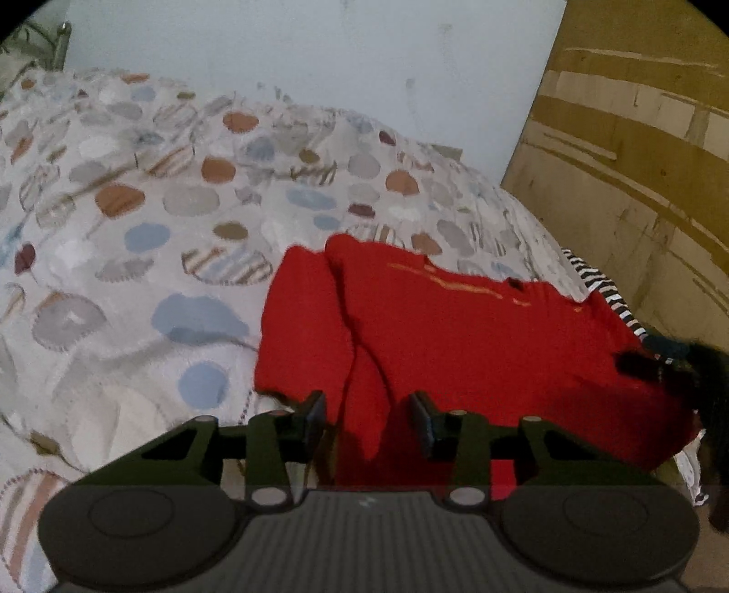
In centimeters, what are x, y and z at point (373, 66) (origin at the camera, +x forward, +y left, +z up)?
(112.1, -1.6, 103.5)

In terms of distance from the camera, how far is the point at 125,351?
16.8 centimetres

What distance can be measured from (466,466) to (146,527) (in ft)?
0.233

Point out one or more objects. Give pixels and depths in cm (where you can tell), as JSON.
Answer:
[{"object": "red garment", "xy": [456, 338], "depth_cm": 25.5}, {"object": "striped cloth", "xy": [606, 292]}]

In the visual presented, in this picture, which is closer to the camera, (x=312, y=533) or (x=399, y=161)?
(x=312, y=533)

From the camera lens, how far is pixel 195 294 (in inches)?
9.08

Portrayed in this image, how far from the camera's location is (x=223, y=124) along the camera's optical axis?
1.423ft

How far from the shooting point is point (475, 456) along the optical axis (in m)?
0.079

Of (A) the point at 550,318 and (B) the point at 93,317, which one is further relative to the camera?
(A) the point at 550,318

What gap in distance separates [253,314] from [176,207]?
19.4 cm

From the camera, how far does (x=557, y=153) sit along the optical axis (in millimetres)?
1146

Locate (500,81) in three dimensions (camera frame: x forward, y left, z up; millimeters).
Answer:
(1205, -603, 1091)

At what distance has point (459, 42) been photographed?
1.080 m

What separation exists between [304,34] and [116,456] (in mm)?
1483

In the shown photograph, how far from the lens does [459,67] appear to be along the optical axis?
1156 mm

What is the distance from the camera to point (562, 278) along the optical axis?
0.542m

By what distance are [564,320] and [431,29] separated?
1404 millimetres

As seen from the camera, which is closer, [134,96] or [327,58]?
[134,96]
